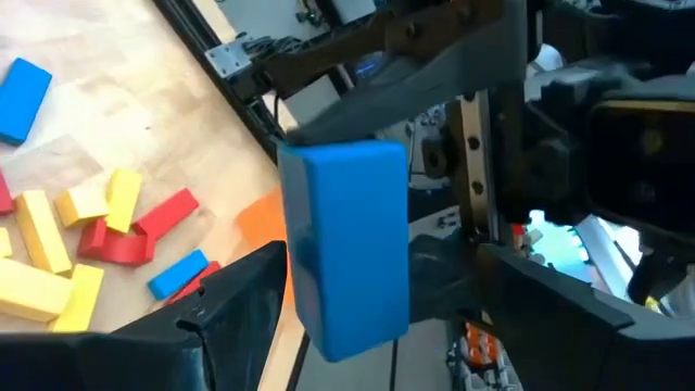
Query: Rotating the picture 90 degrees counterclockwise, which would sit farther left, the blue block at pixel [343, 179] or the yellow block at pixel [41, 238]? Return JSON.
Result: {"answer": "the blue block"}
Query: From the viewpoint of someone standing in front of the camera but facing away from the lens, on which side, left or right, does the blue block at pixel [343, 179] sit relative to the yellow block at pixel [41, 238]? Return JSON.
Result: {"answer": "right"}
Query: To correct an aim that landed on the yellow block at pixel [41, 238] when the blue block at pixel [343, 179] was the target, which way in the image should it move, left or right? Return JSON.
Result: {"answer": "right"}
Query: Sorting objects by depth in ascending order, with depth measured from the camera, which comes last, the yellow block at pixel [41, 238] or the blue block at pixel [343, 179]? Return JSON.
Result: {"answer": "the yellow block"}
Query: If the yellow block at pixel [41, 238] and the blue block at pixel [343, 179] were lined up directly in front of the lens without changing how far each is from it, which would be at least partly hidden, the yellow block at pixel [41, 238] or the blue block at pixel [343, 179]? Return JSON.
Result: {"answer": "the yellow block"}
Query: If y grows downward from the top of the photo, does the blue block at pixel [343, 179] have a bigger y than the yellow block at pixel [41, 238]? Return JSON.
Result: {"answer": "no"}
